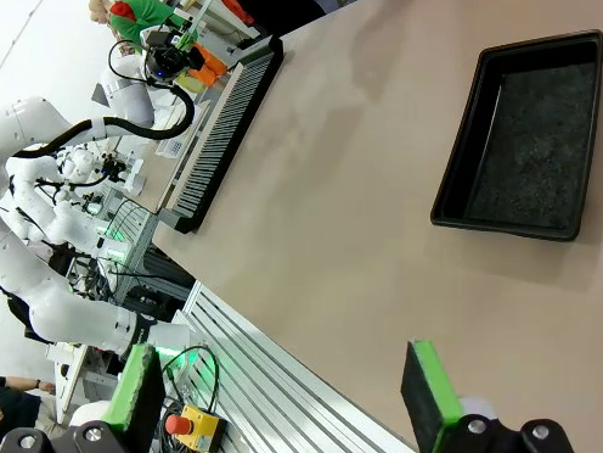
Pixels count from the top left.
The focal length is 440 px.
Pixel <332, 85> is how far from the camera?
Maybe 0.687 m.

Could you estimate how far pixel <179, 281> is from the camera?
Pixel <179, 281> sits about 2.085 m away.

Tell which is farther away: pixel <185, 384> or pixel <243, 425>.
Looks like pixel <185, 384>.

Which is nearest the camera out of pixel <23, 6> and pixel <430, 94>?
Pretty sure it's pixel <430, 94>.

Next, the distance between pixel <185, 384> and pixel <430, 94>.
Close to 0.828 m.

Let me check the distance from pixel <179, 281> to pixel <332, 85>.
My estimate is 1.622 m.

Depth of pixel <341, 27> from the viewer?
0.763 m, roughly.

